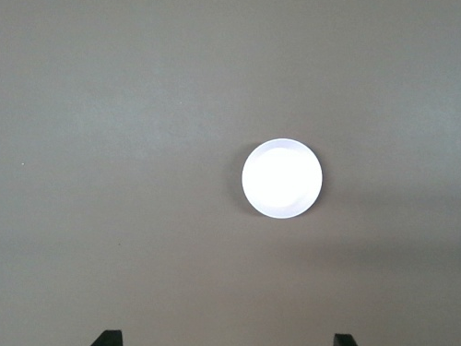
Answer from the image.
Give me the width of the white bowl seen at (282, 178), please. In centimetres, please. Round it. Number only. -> 12
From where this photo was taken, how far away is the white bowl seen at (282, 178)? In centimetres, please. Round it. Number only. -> 57
